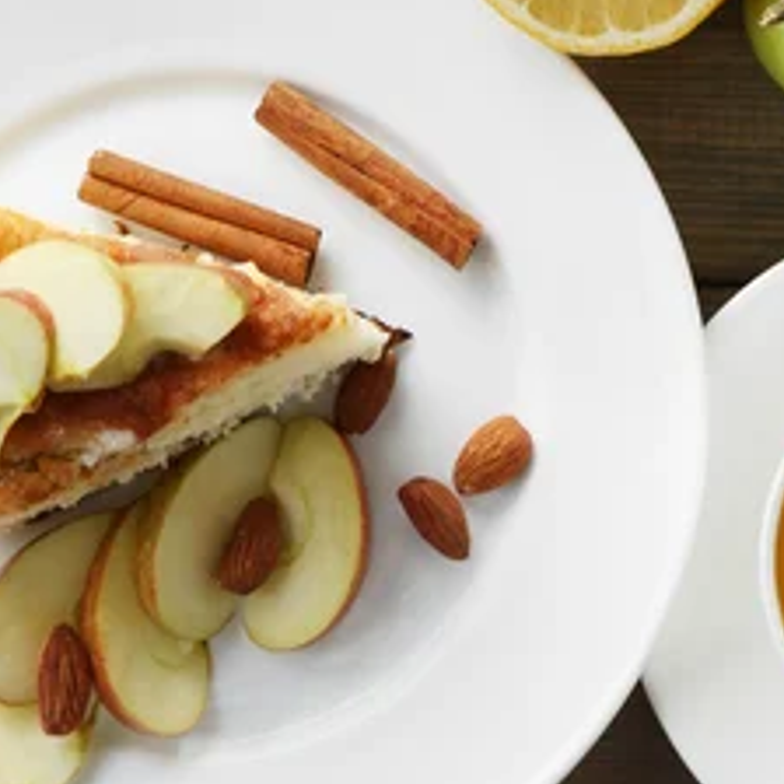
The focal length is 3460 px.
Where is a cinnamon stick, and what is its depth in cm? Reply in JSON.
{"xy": [201, 232], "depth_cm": 87.0}
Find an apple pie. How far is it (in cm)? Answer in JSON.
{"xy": [96, 383], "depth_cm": 84.8}
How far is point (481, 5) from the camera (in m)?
0.858
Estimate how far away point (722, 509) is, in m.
0.843
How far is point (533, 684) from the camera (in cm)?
85.7
